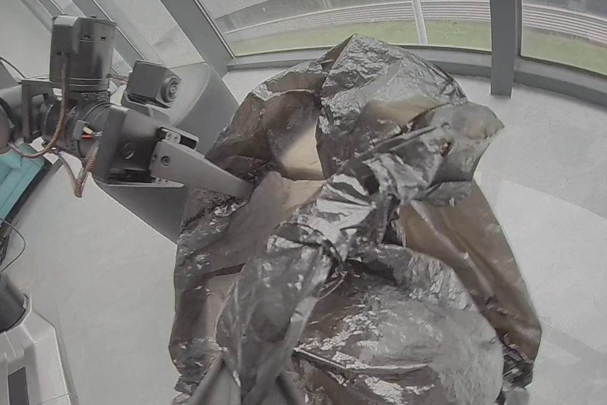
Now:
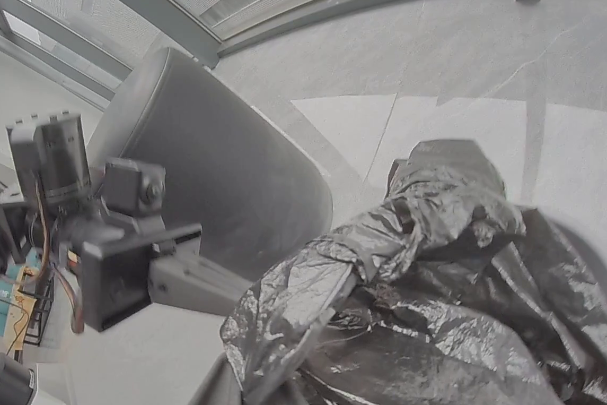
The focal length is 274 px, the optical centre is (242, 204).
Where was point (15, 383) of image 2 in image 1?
[11, 301]
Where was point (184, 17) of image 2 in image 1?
[201, 15]
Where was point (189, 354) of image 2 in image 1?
[145, 318]
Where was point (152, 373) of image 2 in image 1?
[104, 333]
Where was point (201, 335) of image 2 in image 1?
[160, 302]
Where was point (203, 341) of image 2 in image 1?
[161, 308]
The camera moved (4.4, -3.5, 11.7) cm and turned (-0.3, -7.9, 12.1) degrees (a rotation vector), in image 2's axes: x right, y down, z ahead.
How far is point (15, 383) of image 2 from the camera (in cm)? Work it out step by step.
Same point in image 1: (11, 301)
Lens distortion: too large to triangulate
Depth by eye ≈ 28.8 cm
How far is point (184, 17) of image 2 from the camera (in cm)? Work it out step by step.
Same point in image 1: (201, 15)
Lens distortion: too large to triangulate
Depth by eye ≈ 124.2 cm
